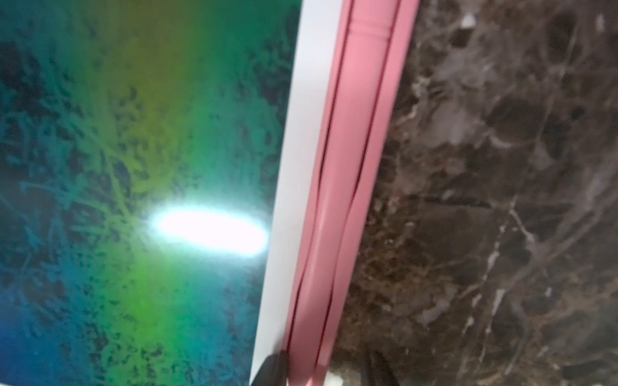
(1) How far from the camera would you say the pink stylus @ [361, 107] is?
Solution: ~0.07 m.
(2) How far is the pink stylus @ [361, 107] away from the surface at [422, 221]?
Solution: ~0.03 m.
(3) Please tell me the depth of the surface at [306, 188] as seen from the camera.
Solution: ~0.08 m.
(4) Please compute the straight-line distance between the surface at [372, 23] and the surface at [306, 188].
Solution: ~0.04 m.
(5) Does the surface at [554, 207] lie beyond 0.1 m of the camera?
Solution: Nope.
(6) Report the depth value at the surface at [323, 97].
Solution: ~0.07 m.
(7) For this image, determine the depth of the surface at [422, 221].
Solution: ~0.08 m.
